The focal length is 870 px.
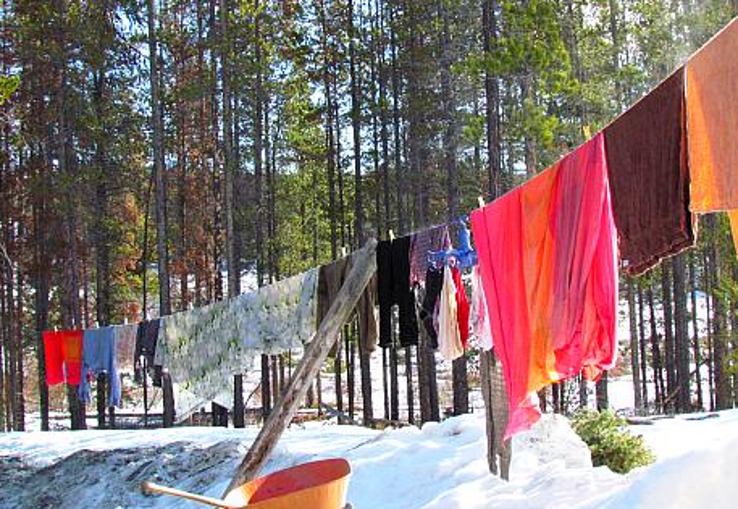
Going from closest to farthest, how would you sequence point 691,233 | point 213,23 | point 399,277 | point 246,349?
point 691,233 < point 399,277 < point 246,349 < point 213,23

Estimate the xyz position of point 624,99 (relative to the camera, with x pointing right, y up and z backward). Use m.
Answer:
(6.10, 3.71, -20.65)

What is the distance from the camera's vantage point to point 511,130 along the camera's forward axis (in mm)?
14870

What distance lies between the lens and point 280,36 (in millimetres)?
24477

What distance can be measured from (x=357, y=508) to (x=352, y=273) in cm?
251

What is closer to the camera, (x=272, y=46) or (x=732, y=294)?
(x=732, y=294)

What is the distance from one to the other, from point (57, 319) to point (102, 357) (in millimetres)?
13269

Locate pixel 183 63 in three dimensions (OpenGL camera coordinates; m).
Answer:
(-5.34, 5.49, -25.48)

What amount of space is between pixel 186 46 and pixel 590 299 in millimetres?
22256

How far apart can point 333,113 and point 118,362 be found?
12.5 metres

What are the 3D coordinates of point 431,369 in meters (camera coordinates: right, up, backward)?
(1.32, -2.40, -18.22)

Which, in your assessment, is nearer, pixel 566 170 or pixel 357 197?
pixel 566 170

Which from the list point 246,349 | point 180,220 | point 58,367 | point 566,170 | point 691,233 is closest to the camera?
point 691,233

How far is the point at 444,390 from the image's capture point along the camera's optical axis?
3383 centimetres

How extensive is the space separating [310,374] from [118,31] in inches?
675

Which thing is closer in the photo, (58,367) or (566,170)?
(566,170)

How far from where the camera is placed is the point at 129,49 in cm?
2270

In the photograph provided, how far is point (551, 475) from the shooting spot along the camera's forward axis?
24.3ft

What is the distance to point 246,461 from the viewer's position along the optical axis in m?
8.07

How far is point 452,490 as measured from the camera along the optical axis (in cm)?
778

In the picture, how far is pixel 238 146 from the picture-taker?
982 inches

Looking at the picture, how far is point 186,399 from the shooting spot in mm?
11967

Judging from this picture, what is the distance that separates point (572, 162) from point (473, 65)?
8.89 meters
